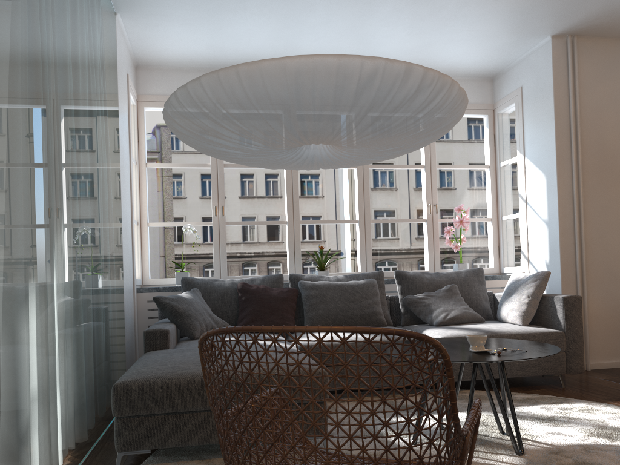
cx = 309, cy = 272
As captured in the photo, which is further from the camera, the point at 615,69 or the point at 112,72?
the point at 615,69

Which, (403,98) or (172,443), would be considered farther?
(172,443)

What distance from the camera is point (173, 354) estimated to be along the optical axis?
295cm

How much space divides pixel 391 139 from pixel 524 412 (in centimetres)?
179

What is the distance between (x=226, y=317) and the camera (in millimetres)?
4134

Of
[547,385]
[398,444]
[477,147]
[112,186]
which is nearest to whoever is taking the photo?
[398,444]

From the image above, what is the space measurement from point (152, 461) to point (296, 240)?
112 inches

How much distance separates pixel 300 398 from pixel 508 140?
31.5 m

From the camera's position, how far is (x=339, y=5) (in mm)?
3842

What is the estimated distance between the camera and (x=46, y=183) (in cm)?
212

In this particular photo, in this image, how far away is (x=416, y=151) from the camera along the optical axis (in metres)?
54.1

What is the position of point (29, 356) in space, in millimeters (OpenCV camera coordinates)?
(-975, 292, 1861)

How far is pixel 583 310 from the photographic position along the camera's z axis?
4460 millimetres

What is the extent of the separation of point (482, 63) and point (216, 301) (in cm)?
329

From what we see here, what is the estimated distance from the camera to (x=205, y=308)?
3968 millimetres

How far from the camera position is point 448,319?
4084 millimetres

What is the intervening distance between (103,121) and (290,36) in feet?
5.91

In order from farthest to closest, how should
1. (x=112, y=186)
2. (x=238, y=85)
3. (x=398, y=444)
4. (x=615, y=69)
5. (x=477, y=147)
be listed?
(x=477, y=147) → (x=615, y=69) → (x=112, y=186) → (x=238, y=85) → (x=398, y=444)

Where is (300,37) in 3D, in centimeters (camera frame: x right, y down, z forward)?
(-8, -190, 434)

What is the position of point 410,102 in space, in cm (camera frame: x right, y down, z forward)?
(41, -69, 217)

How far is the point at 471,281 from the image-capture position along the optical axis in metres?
4.60

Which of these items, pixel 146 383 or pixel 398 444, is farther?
pixel 146 383

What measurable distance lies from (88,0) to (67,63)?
72 centimetres
